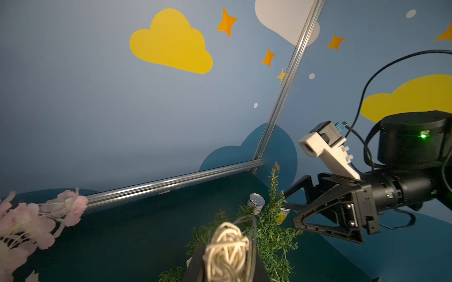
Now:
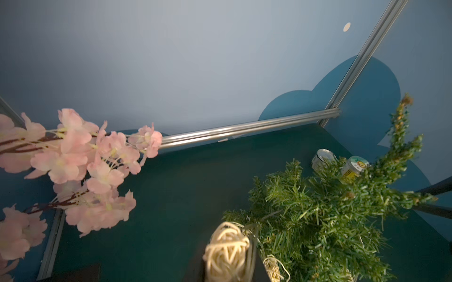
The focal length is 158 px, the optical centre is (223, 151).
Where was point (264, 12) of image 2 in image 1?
[198, 92]
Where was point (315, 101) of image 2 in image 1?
[245, 153]
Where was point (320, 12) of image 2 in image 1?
[237, 96]
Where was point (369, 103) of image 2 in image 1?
[280, 155]
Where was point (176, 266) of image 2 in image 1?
out of view
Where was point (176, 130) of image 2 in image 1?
[111, 186]
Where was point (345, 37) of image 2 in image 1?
[257, 111]
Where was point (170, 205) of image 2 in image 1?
[95, 278]
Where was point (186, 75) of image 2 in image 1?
[127, 133]
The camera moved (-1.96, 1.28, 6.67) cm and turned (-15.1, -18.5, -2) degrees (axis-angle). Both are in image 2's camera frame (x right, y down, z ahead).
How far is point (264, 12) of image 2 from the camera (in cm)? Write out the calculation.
Same point in image 1: (198, 92)
Lens distortion: small, but non-square pixels can throw off triangulation
Estimated depth ≈ 43.5 cm
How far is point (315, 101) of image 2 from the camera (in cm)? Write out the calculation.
Same point in image 1: (245, 153)
Lens distortion: small
With the camera's turn undone = (245, 153) rotated by (15.1, 18.5, 2) degrees = (304, 110)
Disparity in x = 304 - 315 = -11 px
Pixels from centre = 304 - 223 = 81 px
Depth = (focal length · move right - pixels from centre · move ahead) / disparity = (158 · (-1.96) - 81 · 6.67) / (-11) = (-309.68 - 540.27) / (-11) = -849.95 / (-11) = 77.3 cm
